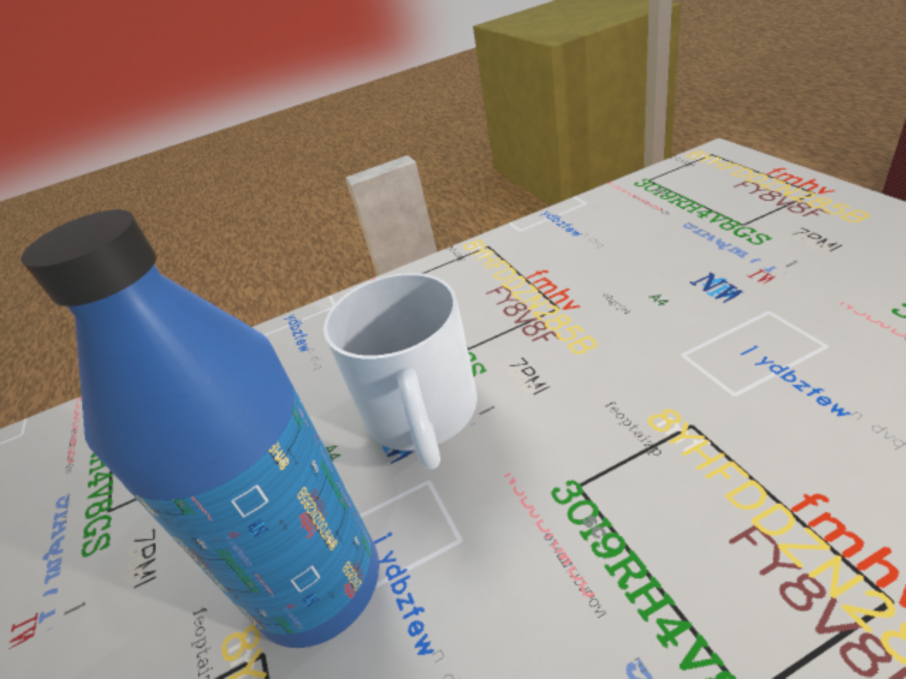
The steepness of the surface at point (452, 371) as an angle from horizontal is 89 degrees.
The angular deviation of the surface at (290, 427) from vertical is 0 degrees.
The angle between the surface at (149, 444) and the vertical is 27 degrees.
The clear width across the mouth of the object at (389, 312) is 7.1 cm.
